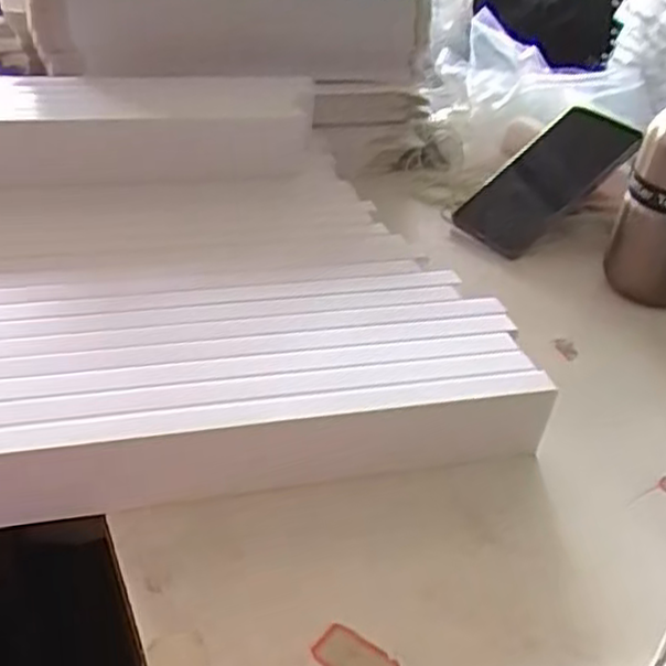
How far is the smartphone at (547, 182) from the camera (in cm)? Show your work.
Opposite edges: (477, 241), (614, 117)
Actual span parallel to the image plane: about 15.5 cm
Span in pixels = sqrt((614 - 477)^2 + (241 - 117)^2) = 185 px
Focal length: about 820 px
Depth = focal length * actual span / span in pixels = 820 * 15.5 / 185 = 68.7 cm
